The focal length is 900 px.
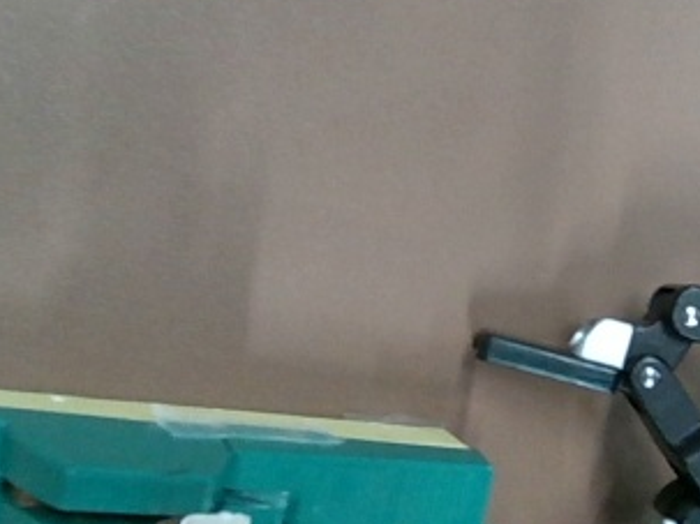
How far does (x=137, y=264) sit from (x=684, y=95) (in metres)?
0.164

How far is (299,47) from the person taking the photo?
220 mm

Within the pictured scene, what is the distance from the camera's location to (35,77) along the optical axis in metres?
0.203

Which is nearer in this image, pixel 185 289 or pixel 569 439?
pixel 185 289

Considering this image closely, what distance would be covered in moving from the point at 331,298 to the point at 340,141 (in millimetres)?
40

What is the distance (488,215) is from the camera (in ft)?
0.796

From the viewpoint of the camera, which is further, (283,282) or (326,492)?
(283,282)

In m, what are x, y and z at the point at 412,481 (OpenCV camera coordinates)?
(0.015, 0.051, 0.209)

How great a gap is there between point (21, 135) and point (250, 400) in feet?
0.260

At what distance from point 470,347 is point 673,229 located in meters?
0.077

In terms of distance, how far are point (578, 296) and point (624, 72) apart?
6.7 cm

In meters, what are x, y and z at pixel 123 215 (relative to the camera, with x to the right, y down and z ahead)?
(-0.050, -0.010, 0.212)

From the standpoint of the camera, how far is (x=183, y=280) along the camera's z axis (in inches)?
8.57

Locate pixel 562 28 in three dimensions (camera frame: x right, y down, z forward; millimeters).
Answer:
(59, -65, 244)

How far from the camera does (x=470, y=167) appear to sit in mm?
239

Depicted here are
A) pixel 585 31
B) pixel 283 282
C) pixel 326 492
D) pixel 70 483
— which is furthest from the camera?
pixel 585 31

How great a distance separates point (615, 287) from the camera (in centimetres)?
25.9

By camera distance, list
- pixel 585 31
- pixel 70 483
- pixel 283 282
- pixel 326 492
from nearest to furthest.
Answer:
pixel 70 483 → pixel 326 492 → pixel 283 282 → pixel 585 31

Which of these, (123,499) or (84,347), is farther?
(84,347)

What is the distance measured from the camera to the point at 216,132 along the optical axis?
0.710 ft

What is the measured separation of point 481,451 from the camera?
25.0cm

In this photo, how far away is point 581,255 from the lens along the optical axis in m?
0.254

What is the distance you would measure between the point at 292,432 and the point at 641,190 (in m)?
0.126
